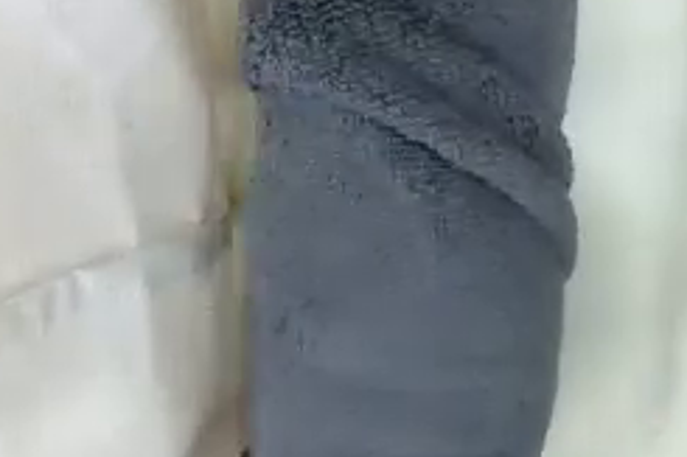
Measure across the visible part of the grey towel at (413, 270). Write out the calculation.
Physical span ≈ 7.0 cm
Opposite edges: (248, 262), (567, 279)
Span in pixels = √((567 − 248)² + (279 − 262)²) = 319 px
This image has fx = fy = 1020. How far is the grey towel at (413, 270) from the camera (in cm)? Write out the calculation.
Distance = focal length × physical span ÷ span in pixels = 1020 × 7.0 ÷ 319 = 22.4 cm
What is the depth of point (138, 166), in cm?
24.8
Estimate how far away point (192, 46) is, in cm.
26.0
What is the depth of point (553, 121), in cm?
20.2
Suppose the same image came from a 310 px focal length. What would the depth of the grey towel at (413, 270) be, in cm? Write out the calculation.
Distance = focal length × physical span ÷ span in pixels = 310 × 7.0 ÷ 319 = 6.8 cm
